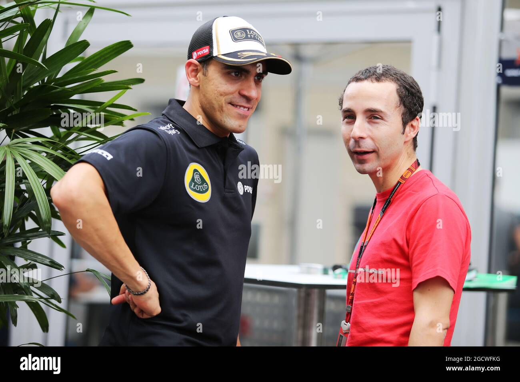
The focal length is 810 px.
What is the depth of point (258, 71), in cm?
187.9
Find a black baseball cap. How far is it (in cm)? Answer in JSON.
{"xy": [234, 44], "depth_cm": 181.2}
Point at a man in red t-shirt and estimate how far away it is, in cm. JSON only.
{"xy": [407, 225], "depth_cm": 169.8}
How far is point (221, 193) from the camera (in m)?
1.815
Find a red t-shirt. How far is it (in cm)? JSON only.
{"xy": [409, 259], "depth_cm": 169.8}
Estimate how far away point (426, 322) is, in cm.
163.4
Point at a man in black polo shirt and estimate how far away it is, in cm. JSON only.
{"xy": [178, 200], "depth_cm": 172.7}
